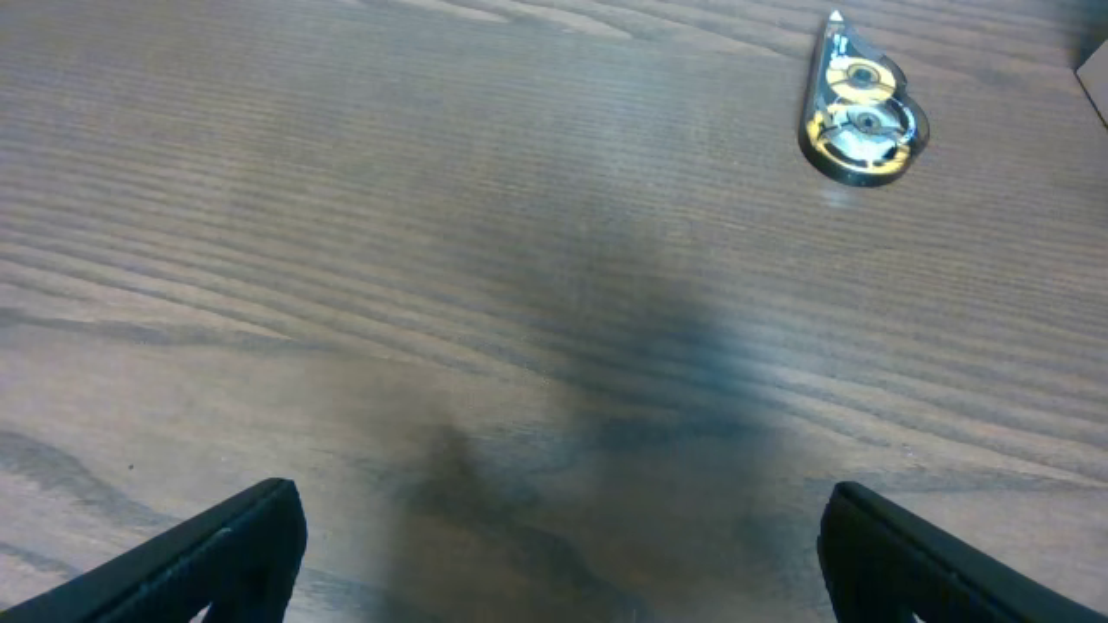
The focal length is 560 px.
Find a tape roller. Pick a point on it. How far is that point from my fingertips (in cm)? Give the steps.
Where the fingertips would meet: at (552, 511), depth ≈ 9.5 cm
Tape roller: at (863, 132), depth ≈ 22.4 cm
Ahead = object depth - fingertip depth = 22.4 - 9.5 = 12.9 cm
Right of the fingertips ≈ 12.3 cm
Down from the fingertips ≈ -10.6 cm
Straight-line distance = √(ahead² + right² + down²) = √(12.9² + 12.3² + (-10.6)²) = 20.7 cm
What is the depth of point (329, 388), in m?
0.187
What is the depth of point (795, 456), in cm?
17.7
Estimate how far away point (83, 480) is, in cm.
17.4
